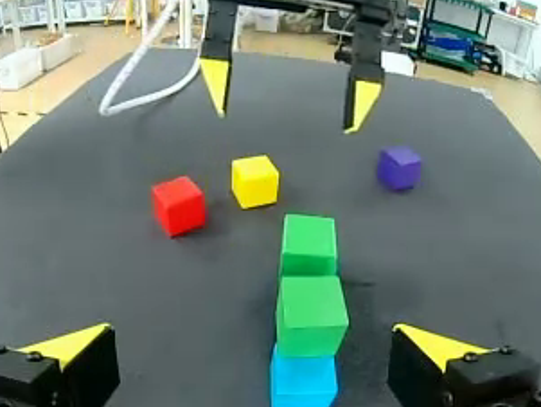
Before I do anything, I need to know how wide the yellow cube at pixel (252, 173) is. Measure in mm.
roughly 37 mm
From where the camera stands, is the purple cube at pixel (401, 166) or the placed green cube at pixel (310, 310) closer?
the placed green cube
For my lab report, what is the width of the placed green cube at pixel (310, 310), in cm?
roughly 3.2 cm
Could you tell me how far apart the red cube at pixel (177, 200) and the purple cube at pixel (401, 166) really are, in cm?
roughly 20.3 cm
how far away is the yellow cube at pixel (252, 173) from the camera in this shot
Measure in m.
roughly 0.306 m
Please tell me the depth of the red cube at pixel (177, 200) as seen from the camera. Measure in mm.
roughly 271 mm
